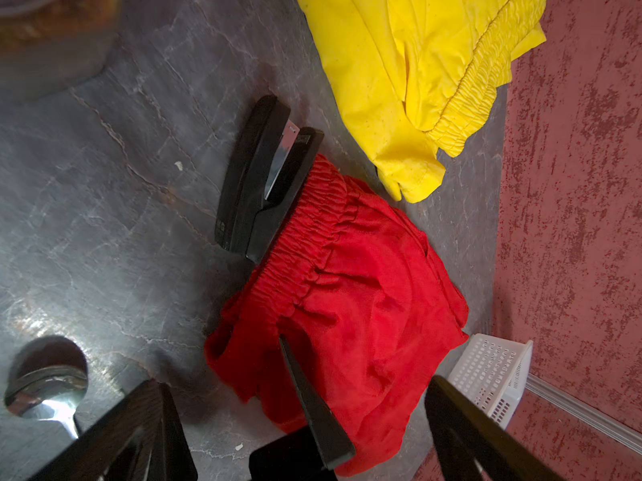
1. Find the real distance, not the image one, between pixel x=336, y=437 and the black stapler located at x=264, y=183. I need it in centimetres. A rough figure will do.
16 centimetres
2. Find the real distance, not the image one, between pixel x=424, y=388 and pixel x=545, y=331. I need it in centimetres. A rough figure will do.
45 centimetres
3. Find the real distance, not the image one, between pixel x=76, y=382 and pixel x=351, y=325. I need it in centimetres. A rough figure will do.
19 centimetres
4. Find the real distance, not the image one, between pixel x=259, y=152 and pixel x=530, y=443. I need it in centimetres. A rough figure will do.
106 centimetres
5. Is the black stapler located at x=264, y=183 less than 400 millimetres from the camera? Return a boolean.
True
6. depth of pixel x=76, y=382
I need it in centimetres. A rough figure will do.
14 centimetres
